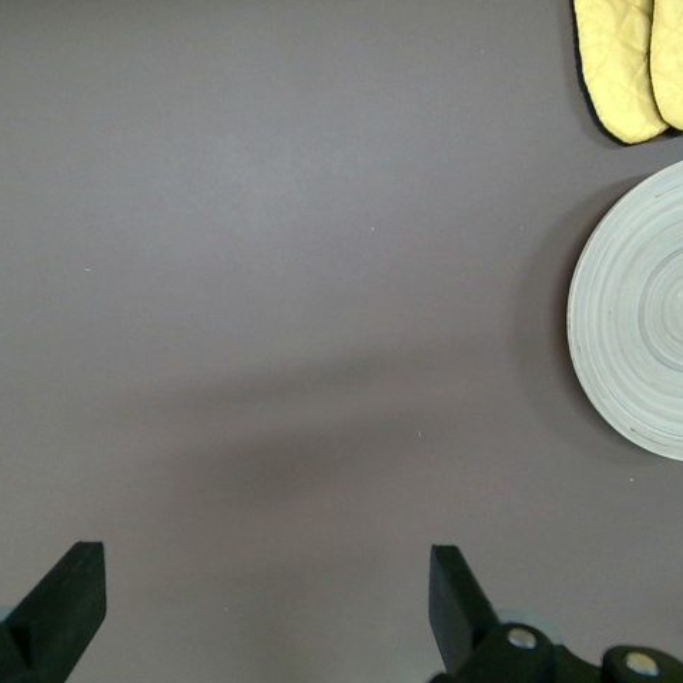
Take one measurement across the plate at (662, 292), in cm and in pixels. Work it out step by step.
Actual size ≈ 27.9 cm
Edge pixels: (661, 171), (661, 454)
Size in pixels = 454 − 171 = 283 px
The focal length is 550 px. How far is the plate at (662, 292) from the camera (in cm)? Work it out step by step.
Depth = focal length × actual size ÷ size in pixels = 550 × 27.9 ÷ 283 = 54.2 cm
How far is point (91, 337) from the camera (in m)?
0.543
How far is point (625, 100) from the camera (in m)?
0.503
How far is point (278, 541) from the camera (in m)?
0.580
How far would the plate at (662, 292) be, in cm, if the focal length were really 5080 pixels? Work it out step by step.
Depth = focal length × actual size ÷ size in pixels = 5080 × 27.9 ÷ 283 = 500.8 cm
